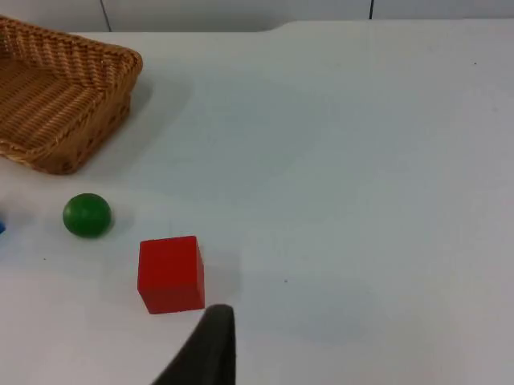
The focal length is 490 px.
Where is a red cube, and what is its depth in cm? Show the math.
Location: (170, 274)
Edges: (167, 238), (173, 312)
Span in pixels = sqrt((173 - 167)^2 + (312 - 238)^2) = 74 px
True span: about 6.6 cm
Depth = focal length * true span / span in pixels = 490 * 6.6 / 74 = 43.7 cm
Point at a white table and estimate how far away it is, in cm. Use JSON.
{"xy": [361, 160], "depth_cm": 54.9}
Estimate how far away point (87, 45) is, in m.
0.601
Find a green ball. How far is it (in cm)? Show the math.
Location: (87, 214)
Edges: (87, 193), (87, 237)
Span in pixels = 237 - 193 = 44 px
True span: about 4.3 cm
Depth = focal length * true span / span in pixels = 490 * 4.3 / 44 = 47.9 cm
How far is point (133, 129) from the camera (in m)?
0.600
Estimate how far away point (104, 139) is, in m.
0.584
